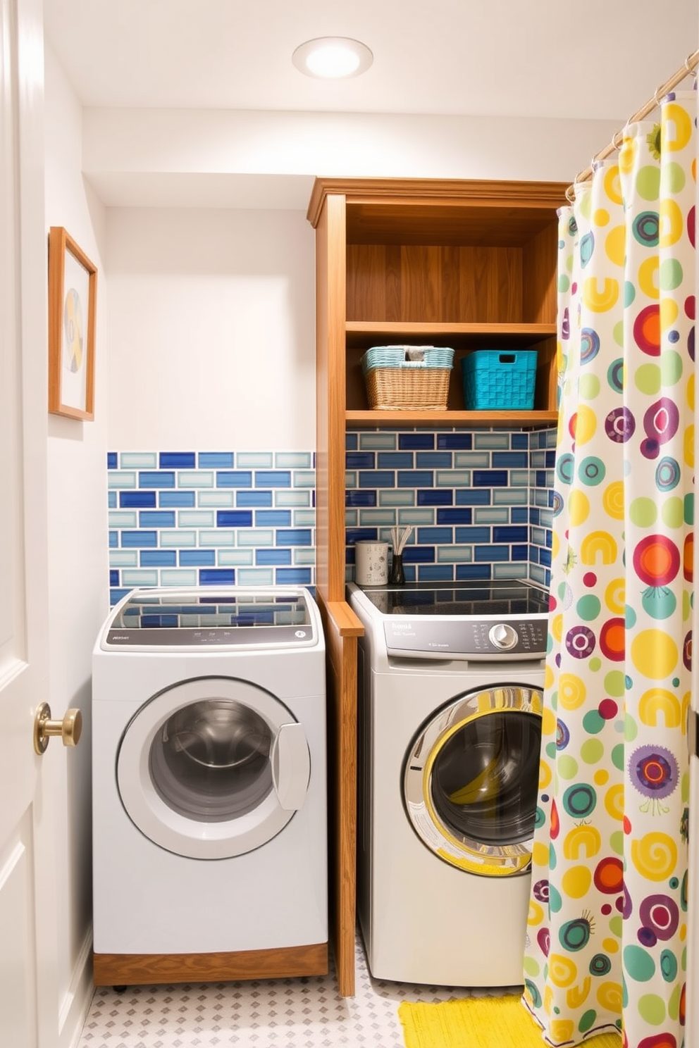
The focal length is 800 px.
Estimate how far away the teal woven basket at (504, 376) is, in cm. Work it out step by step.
Opposite edges: (462, 380), (536, 380)
Physical size ≈ 22.6 cm
Apparent size = 536 − 462 = 74 px
Distance from the camera = focal length × physical size / apparent size = 800 × 22.6 / 74 = 244.3 cm
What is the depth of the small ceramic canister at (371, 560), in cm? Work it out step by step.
Opposite edges: (371, 540), (371, 586)
Physical size ≈ 15.4 cm
Apparent size = 586 − 540 = 46 px
Distance from the camera = focal length × physical size / apparent size = 800 × 15.4 / 46 = 267.8 cm
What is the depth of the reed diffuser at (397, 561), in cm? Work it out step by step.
Opposite edges: (402, 526), (393, 585)
Physical size ≈ 19.9 cm
Apparent size = √((402 − 393)² + (585 − 526)²) = 60 px
Distance from the camera = focal length × physical size / apparent size = 800 × 19.9 / 60 = 265.3 cm
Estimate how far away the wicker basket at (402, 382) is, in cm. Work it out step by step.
Opposite edges: (361, 365), (453, 365)
Physical size ≈ 27.1 cm
Apparent size = 453 − 361 = 92 px
Distance from the camera = focal length × physical size / apparent size = 800 × 27.1 / 92 = 235.7 cm
